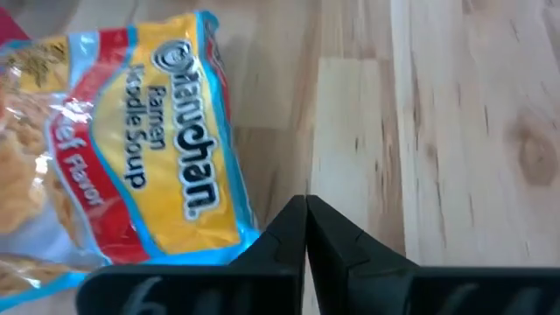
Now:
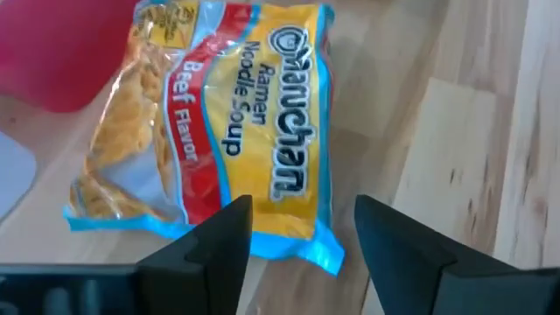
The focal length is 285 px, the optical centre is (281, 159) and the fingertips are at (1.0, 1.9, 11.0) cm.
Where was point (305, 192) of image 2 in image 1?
[220, 202]
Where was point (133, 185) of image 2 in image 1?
[39, 249]
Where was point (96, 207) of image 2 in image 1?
[6, 284]
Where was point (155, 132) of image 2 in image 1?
[49, 188]
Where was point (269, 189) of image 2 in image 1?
[184, 210]
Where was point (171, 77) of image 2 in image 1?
[53, 125]
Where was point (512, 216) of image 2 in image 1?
[411, 166]
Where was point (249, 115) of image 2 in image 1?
[147, 143]
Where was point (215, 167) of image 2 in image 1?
[124, 205]
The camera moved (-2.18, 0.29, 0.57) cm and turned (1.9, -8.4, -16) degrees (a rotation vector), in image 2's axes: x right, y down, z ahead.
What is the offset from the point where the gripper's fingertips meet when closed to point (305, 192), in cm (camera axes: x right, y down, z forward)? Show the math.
In image 1: (220, 202)
Lens distortion: small
With the camera's turn undone = (220, 202) rotated by (-1.9, 8.4, 16) degrees = (251, 198)
Shift in x = 251 - 305 = -54 px
Pixels from centre = 251 - 281 = -30 px
Depth = (focal length · move right - pixels from centre · move ahead) / shift = (285 · (-2.18) - (-30) · 0.57) / (-54) = (-621.3 - (-17.1)) / (-54) = -604.2 / (-54) = 11.2 cm
Right of the camera = (x - centre x) · depth / focal length = (305 - 281) · 11.2 / 285 = 0.9 cm
Down from the camera = (y - centre y) · depth / focal length = (192 - 159) · 11.2 / 285 = 1.3 cm
Offset = (right, down, depth) - fingertips = (0.9, 1.3, 11.2) - (1.0, 1.9, 11.0) = (-0.1, -0.6, 0.2) cm
Between the fingers? yes
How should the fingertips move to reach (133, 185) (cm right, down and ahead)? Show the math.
In image 1: (39, 249)
Lens distortion: small
With the camera's turn undone = (39, 249) rotated by (-1.9, 8.4, 16) degrees = (87, 191)
Shift in x = 87 - 133 = -46 px
Pixels from centre = 87 - 281 = -194 px
Depth = (focal length · move right - pixels from centre · move ahead) / shift = (285 · (-2.18) - (-194) · 0.57) / (-46) = (-621.3 - (-110.58)) / (-46) = -510.72 / (-46) = 11.1 cm
Right of the camera = (x - centre x) · depth / focal length = (133 - 281) · 11.1 / 285 = -5.8 cm
Down from the camera = (y - centre y) · depth / focal length = (185 - 159) · 11.1 / 285 = 1.0 cm
Offset = (right, down, depth) - fingertips = (-5.8, 1.0, 11.1) - (1.0, 1.9, 11.0) = (-6.8, -0.9, 0.1) cm
Between the fingers? no
